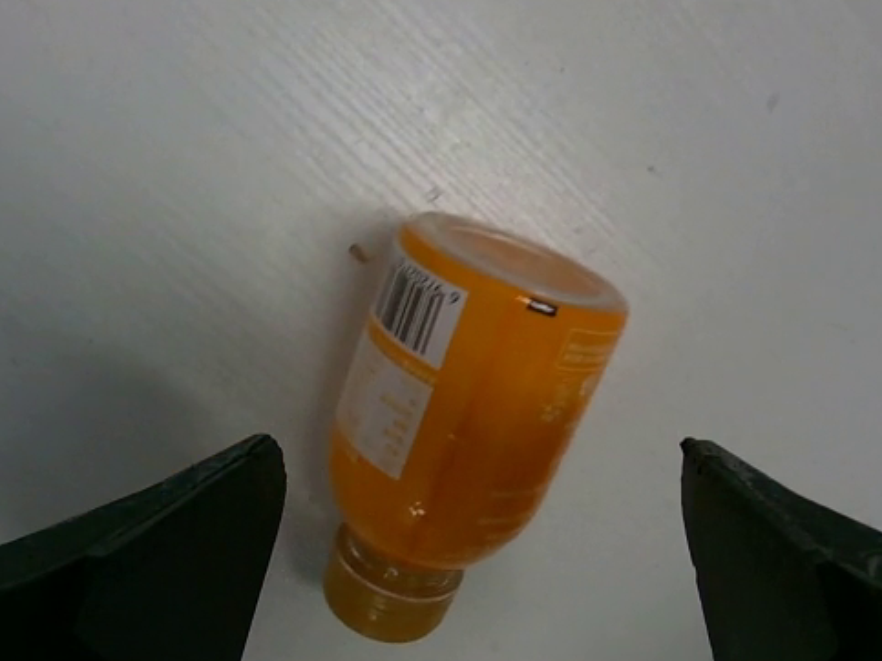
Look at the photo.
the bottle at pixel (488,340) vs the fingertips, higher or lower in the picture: Higher.
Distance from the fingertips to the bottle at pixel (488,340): 3 centimetres.
